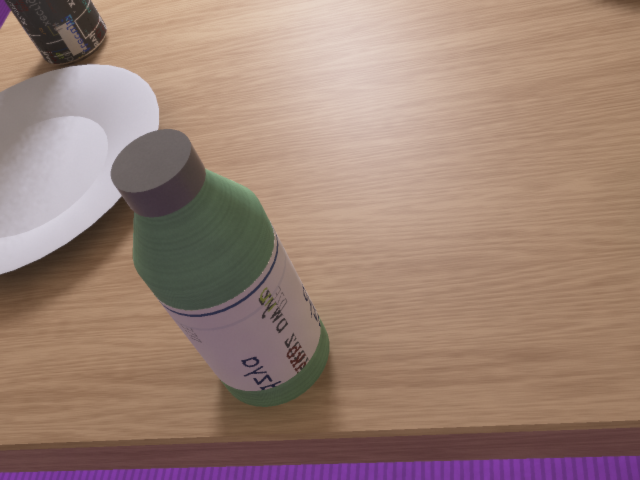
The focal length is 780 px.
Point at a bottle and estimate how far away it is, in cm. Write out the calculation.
Location: (220, 271)
Endpoints: (158, 299), (277, 235)
Span in the image = √((277 − 158)² + (299 − 235)²) = 135 px
Actual span ≈ 5.2 cm
Depth = focal length × actual span ÷ span in the image = 780 × 5.2 ÷ 135 = 30.0 cm
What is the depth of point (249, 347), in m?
0.311
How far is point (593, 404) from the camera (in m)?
0.306
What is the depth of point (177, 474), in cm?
107.6
